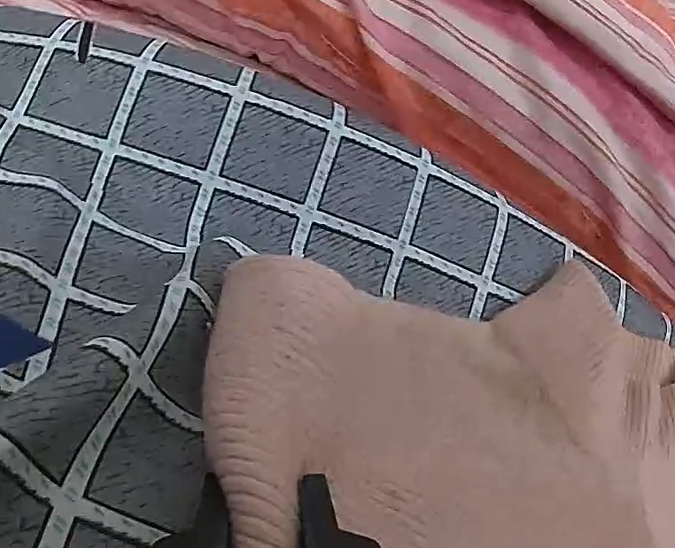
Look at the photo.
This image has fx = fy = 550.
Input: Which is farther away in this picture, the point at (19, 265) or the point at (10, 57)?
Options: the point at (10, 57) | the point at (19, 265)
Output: the point at (10, 57)
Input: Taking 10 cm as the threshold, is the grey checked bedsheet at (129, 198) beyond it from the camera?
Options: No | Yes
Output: Yes
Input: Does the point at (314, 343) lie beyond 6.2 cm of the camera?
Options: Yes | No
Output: Yes
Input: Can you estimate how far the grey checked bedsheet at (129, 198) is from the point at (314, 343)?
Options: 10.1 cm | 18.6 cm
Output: 10.1 cm
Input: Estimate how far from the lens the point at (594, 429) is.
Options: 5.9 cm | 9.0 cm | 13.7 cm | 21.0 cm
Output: 21.0 cm
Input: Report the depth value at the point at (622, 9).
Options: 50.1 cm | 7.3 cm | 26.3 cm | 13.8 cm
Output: 26.3 cm
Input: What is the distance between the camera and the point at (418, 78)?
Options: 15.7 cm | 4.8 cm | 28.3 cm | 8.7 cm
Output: 28.3 cm
